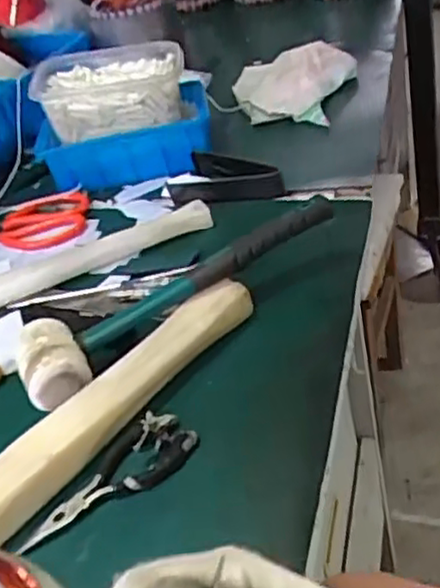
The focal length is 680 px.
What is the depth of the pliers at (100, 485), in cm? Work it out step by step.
Edge pixels: (25, 553), (166, 414)
Real span parallel to the image plane ≈ 13.4 cm
Apparent span = √((166 − 25)² + (553 − 414)²) = 198 px
Distance = focal length × real span / apparent span = 680 × 13.4 / 198 = 46.0 cm
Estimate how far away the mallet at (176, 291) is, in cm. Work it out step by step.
Edge pixels: (30, 399), (322, 197)
Real span parallel to the image plane ≈ 30.4 cm
Apparent span = √((322 − 30)² + (399 − 197)²) = 355 px
Distance = focal length × real span / apparent span = 680 × 30.4 / 355 = 58.2 cm
